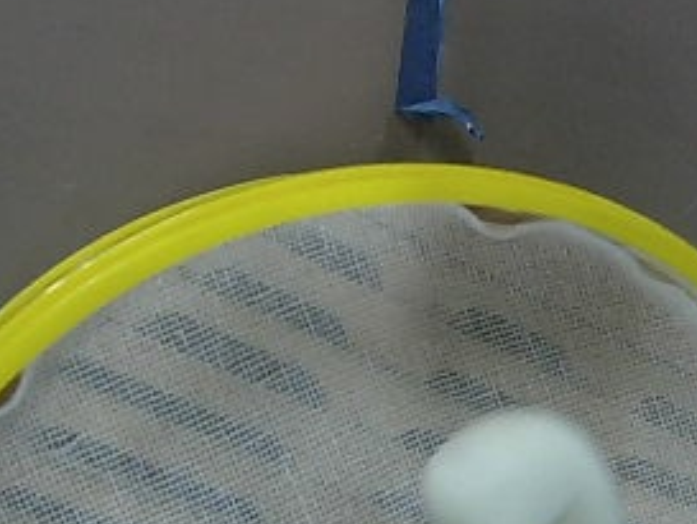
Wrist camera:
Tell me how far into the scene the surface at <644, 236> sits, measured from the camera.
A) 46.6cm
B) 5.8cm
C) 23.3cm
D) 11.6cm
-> C
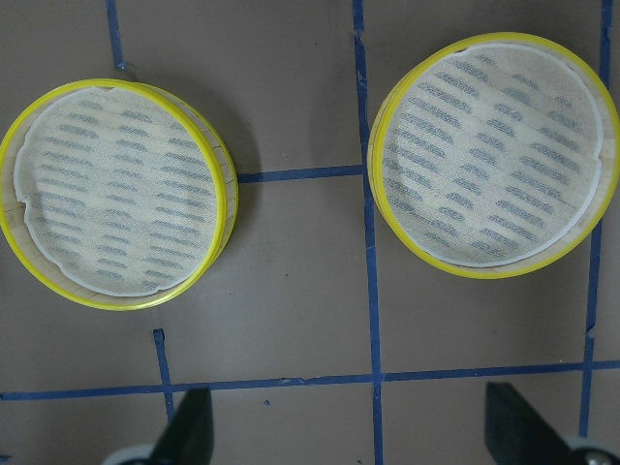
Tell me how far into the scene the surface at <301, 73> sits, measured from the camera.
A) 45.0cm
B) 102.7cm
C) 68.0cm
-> A
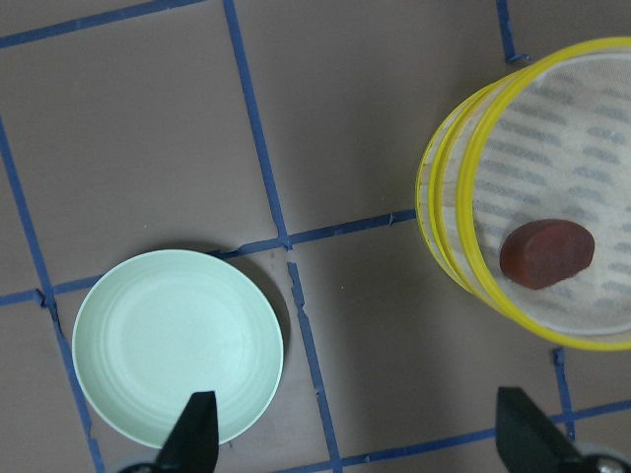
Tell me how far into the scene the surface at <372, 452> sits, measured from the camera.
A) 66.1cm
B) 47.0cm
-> B
